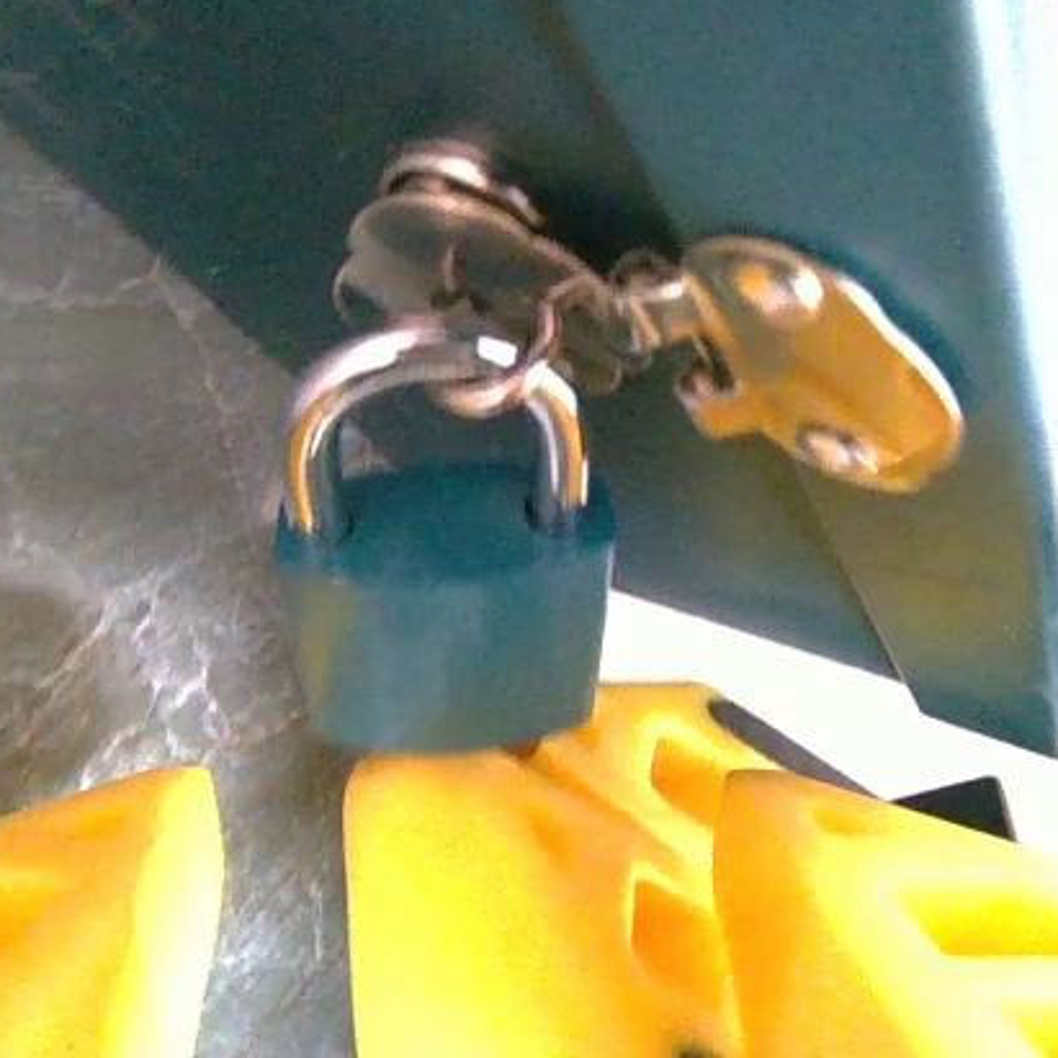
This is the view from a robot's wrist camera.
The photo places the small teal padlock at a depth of 8.1 cm.
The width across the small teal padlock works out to 2.9 cm.
